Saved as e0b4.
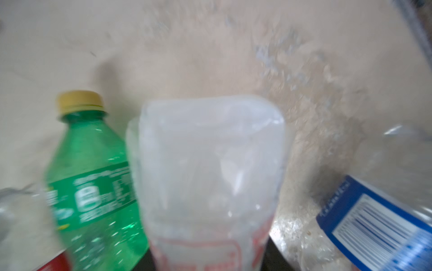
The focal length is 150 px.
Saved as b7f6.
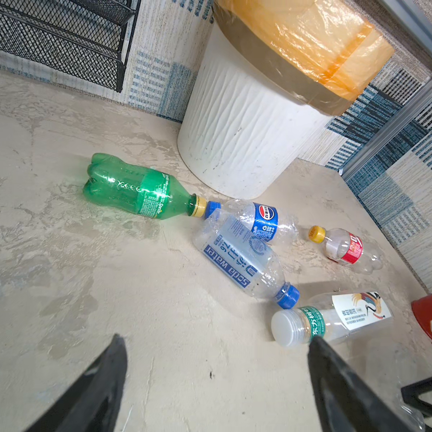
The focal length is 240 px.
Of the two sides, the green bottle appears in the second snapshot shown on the left.
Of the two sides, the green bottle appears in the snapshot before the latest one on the left.
